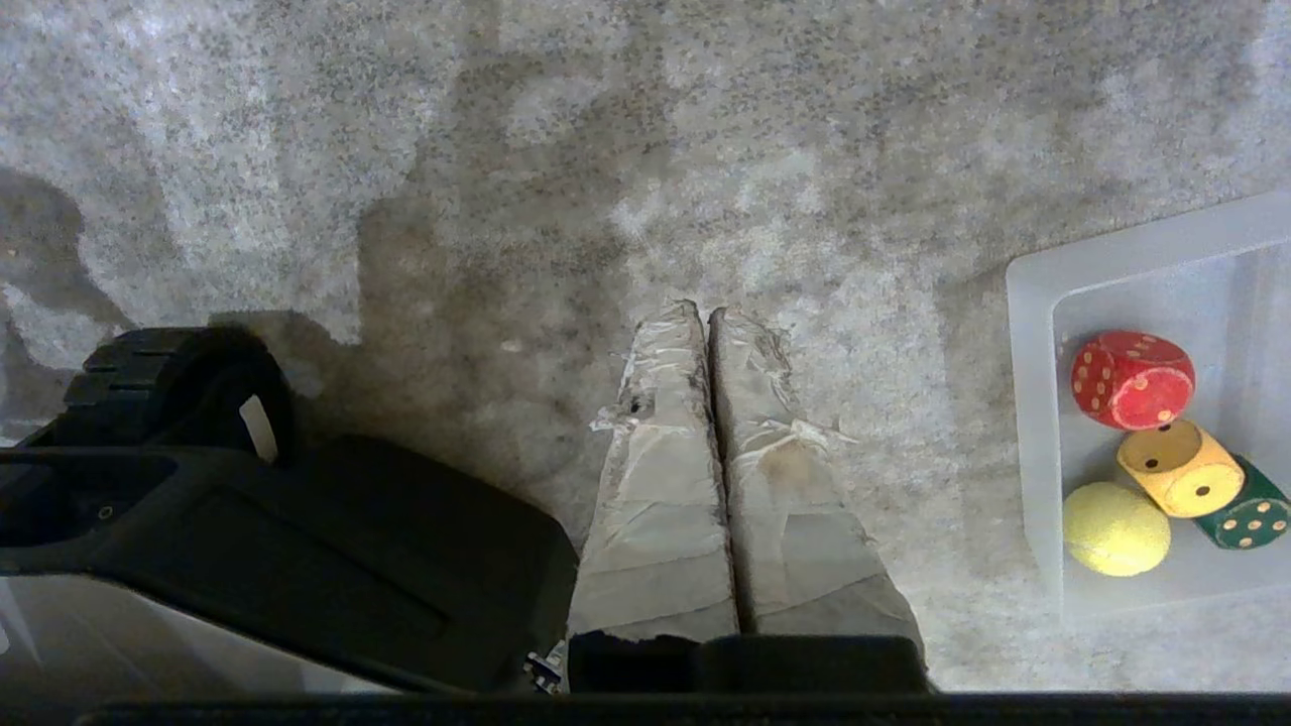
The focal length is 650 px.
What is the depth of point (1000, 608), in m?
0.554
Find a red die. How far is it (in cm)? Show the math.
Pixel: (1131, 379)
Opposite edges: (1117, 428), (1146, 334)
Size in the image = √((1146 - 1117)² + (428 - 334)²) = 98 px
Real size ≈ 6.3 cm
Depth = focal length × real size / size in the image = 650 × 6.3 / 98 = 41.8 cm
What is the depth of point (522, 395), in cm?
47.6
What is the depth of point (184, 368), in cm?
39.2
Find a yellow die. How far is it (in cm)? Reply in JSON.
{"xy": [1179, 469], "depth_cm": 41.9}
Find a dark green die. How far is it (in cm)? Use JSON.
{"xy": [1246, 513], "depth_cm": 43.1}
